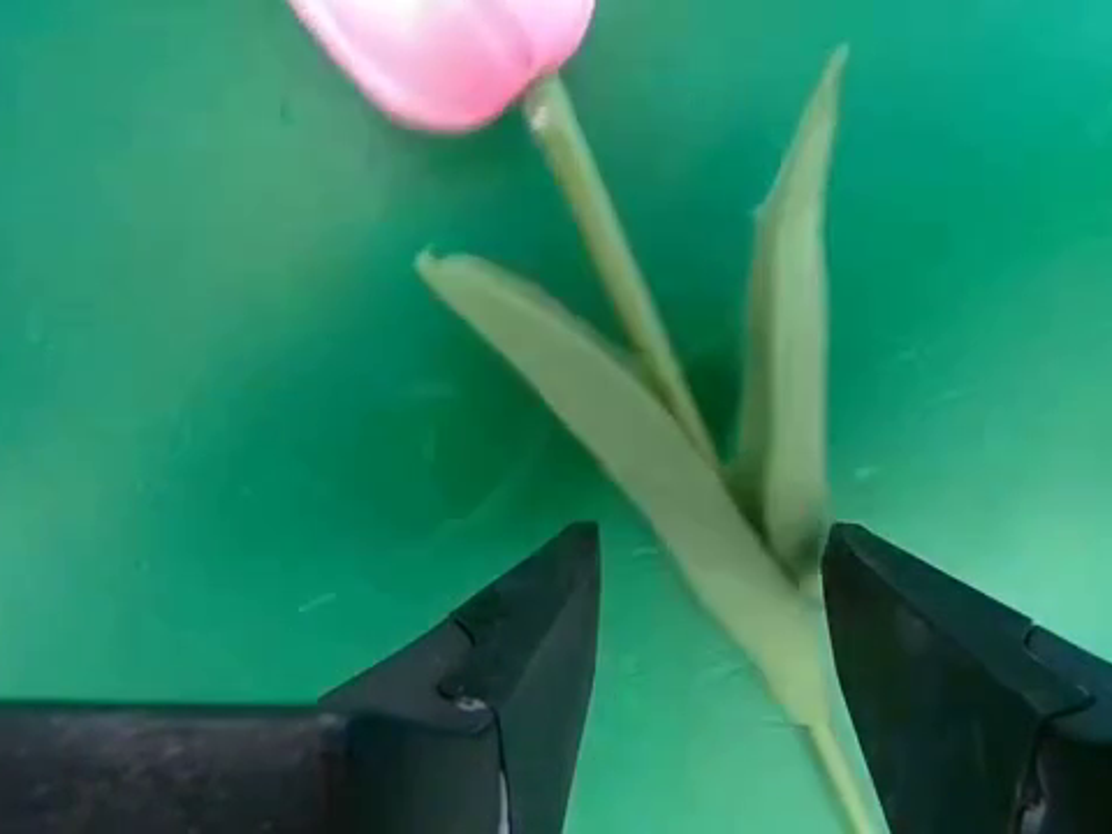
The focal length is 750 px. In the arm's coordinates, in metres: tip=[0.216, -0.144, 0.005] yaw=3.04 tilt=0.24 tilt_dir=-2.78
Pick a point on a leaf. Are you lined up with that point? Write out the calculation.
Leaf: at (777, 476)
Where the gripper would land: (677, 538)
Offset right in the image ≈ 0.016 m
Offset up in the image ≈ 0.009 m
Image right, in the arm's axes = (cos(yaw), sin(yaw)) = (cos(3.04), sin(3.04)) = (-0.995, 0.101)
Image up, in the arm's axes = (-sin(yaw), cos(yaw)) = (-0.101, -0.995)
Move = offset right × image right + offset up × image up = 0.016 × (-0.995, 0.101) + 0.009 × (-0.101, -0.995) = (-0.017, -0.007) m
Goal = tip + move = (0.216, -0.144) + (-0.017, -0.007) = (0.199, -0.151) m
Length of the move = √((-0.017)² + (-0.007)²) = 0.018 m
Lined up (within 0.02 m)? 0.018 < 0.02, so yes
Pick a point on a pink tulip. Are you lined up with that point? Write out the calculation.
Pink tulip: at (441, 59)
Where the gripper would land: (677, 538)
Offset right in the image ≈ -0.032 m
Offset up in the image ≈ 0.066 m
Image right, in the arm's axes = (cos(yaw), sin(yaw)) = (cos(3.04), sin(3.04)) = (-0.995, 0.101)
Image up, in the arm's axes = (-sin(yaw), cos(yaw)) = (-0.101, -0.995)
Move = offset right × image right + offset up × image up = -0.032 × (-0.995, 0.101) + 0.066 × (-0.101, -0.995) = (0.025, -0.069) m
Goal = tip + move = (0.216, -0.144) + (0.025, -0.069) = (0.241, -0.213) m
Length of the move = √(0.025² + (-0.069)²) = 0.073 m
Lined up (within 0.02 m)? 0.073 ≥ 0.02, so no
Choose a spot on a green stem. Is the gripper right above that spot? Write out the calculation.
Green stem: at (550, 105)
Where the gripper would land: (677, 538)
Offset right in the image ≈ -0.017 m
Offset up in the image ≈ 0.063 m
Image right, in the arm's axes = (cos(yaw), sin(yaw)) = (cos(3.04), sin(3.04)) = (-0.995, 0.101)
Image up, in the arm's axes = (-sin(yaw), cos(yaw)) = (-0.101, -0.995)
Move = offset right × image right + offset up × image up = -0.017 × (-0.995, 0.101) + 0.063 × (-0.101, -0.995) = (0.011, -0.064) m
Goal = tip + move = (0.216, -0.144) + (0.011, -0.064) = (0.227, -0.208) m
Length of the move = √(0.011² + (-0.064)²) = 0.065 m
Lined up (within 0.02 m)? 0.065 ≥ 0.02, so no
